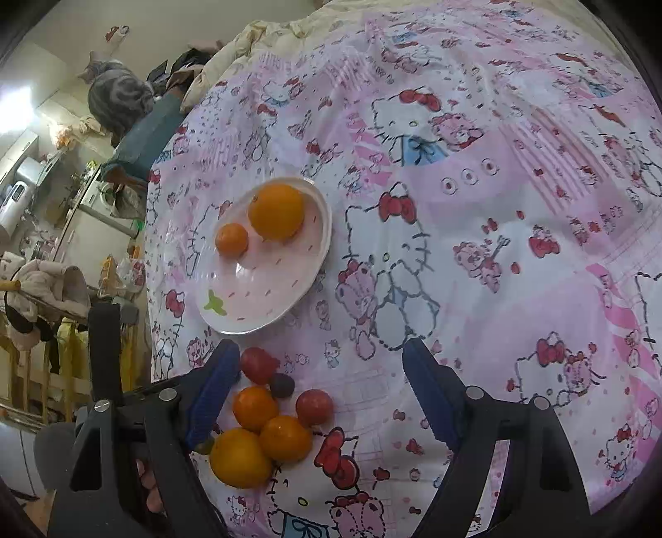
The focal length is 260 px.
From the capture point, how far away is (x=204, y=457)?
0.22 m

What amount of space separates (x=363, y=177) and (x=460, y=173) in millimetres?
98

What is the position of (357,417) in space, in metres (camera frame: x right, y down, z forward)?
(0.028, 0.108, 0.172)

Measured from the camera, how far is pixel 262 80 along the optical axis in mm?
437

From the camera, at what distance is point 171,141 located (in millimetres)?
471

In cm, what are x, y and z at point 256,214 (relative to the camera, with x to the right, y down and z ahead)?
(-6.8, -6.5, 25.9)

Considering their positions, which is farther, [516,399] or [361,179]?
[361,179]

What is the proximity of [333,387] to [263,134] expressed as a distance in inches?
14.62

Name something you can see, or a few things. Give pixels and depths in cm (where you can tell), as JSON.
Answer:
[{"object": "blue cushion", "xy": [145, 137], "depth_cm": 46.3}, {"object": "cream quilt", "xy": [257, 37]}, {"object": "wooden rack", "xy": [25, 372]}, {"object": "pink-and-white cartoon-cat sheet", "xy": [496, 206], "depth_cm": 17.2}, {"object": "cluttered counter", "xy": [54, 231]}, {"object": "grey tabby cat", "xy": [118, 97]}]

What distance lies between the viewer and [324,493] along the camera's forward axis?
0.14 meters

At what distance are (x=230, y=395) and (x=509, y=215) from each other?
0.32 metres

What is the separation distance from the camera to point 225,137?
45.6cm

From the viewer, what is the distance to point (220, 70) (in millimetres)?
628

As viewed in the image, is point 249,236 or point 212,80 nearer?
point 249,236

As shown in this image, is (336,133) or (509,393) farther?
(336,133)

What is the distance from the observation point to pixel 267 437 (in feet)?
0.57

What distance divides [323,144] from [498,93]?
0.769 feet

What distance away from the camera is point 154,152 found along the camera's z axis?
48.5cm
